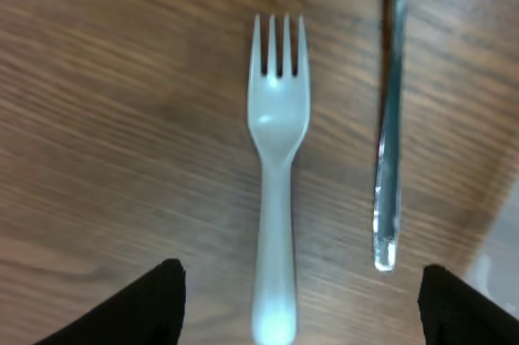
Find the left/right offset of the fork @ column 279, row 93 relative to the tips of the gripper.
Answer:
10 mm left
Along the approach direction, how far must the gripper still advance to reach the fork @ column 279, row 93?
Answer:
74 mm
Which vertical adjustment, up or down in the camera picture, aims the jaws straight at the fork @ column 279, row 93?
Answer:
up
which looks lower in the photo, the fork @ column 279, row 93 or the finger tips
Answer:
the finger tips
